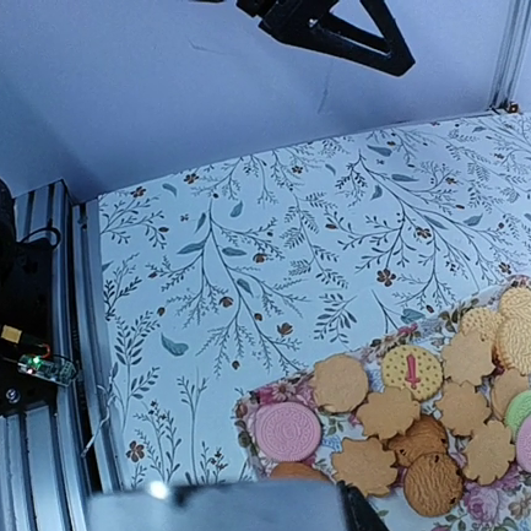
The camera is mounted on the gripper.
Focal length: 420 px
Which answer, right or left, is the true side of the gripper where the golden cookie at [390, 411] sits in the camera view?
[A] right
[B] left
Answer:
A
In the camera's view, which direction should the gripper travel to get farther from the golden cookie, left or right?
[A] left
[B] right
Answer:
A
